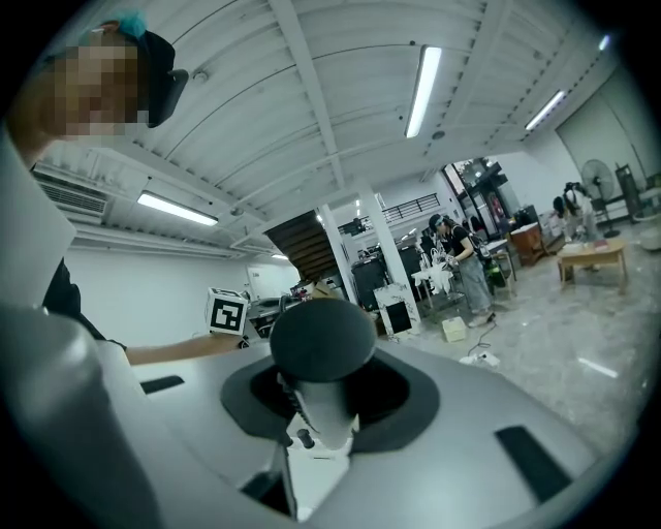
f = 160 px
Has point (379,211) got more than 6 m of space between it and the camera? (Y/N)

N.

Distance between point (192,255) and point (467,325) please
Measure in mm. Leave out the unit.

4709

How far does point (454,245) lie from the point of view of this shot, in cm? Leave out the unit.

161.1

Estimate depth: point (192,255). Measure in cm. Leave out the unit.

246.0

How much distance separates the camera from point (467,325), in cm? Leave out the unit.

156.8

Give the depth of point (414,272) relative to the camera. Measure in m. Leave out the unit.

2.613

